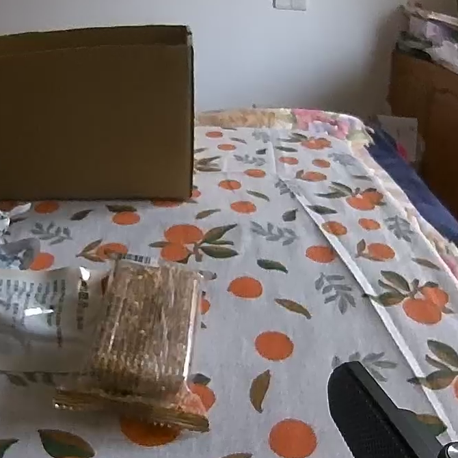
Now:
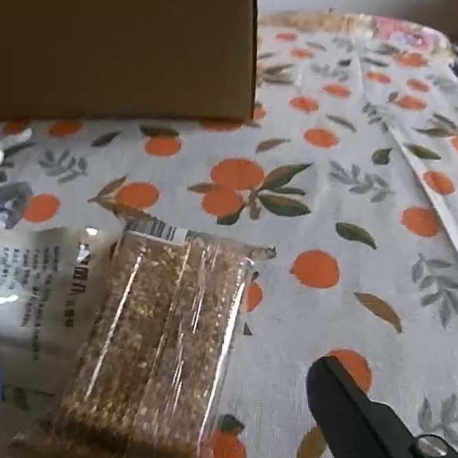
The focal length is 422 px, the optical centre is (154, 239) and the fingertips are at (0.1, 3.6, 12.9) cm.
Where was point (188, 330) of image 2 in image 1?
[167, 310]
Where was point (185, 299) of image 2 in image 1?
[162, 295]
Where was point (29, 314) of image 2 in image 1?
[51, 321]
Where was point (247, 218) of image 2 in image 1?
[194, 261]
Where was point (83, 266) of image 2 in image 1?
[84, 291]
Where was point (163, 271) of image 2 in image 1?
[146, 281]
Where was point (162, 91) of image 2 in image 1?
[120, 173]
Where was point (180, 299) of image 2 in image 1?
[159, 296]
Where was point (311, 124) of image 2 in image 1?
[235, 198]
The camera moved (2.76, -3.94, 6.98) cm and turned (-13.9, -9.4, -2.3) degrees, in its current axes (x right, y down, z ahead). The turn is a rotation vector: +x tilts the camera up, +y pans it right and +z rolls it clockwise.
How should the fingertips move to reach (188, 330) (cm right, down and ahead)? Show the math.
In image 1: (167, 310)
Lens distortion: small
Without the rotation = (167, 310) rotated by (13.9, 9.4, 2.3) degrees = (236, 209)
Shift in y = 209 - 330 = -121 px
Pixels from centre = 209 - 239 = -30 px
Depth = (focal length * move down - pixels from centre * move ahead) / shift = (422 * (-3.94) - (-30) * 6.98) / (-121) = (-1662.68 - (-209.4)) / (-121) = -1453.28 / (-121) = 12.0 cm
Right of the camera = (x - centre x) * depth / focal length = (188 - 154) * 12.0 / 422 = 1.0 cm
Down from the camera = (y - centre y) * depth / focal length = (330 - 239) * 12.0 / 422 = 2.6 cm
Offset = (right, down, depth) - fingertips = (1.0, 2.6, 12.0) - (0.1, 3.6, 12.9) = (0.9, -1.0, -0.9) cm
Between the fingers? maybe
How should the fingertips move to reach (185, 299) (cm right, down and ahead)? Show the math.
In image 1: (162, 295)
Lens distortion: small
Without the rotation = (162, 295) rotated by (13.9, 9.4, 2.3) degrees = (232, 194)
Shift in y = 194 - 299 = -105 px
Pixels from centre = 194 - 239 = -45 px
Depth = (focal length * move down - pixels from centre * move ahead) / shift = (422 * (-3.94) - (-45) * 6.98) / (-105) = (-1662.68 - (-314.1)) / (-105) = -1348.58 / (-105) = 12.8 cm
Right of the camera = (x - centre x) * depth / focal length = (185 - 154) * 12.8 / 422 = 0.9 cm
Down from the camera = (y - centre y) * depth / focal length = (299 - 239) * 12.8 / 422 = 1.8 cm
Offset = (right, down, depth) - fingertips = (0.9, 1.8, 12.8) - (0.1, 3.6, 12.9) = (0.8, -1.8, -0.1) cm
Between the fingers? maybe
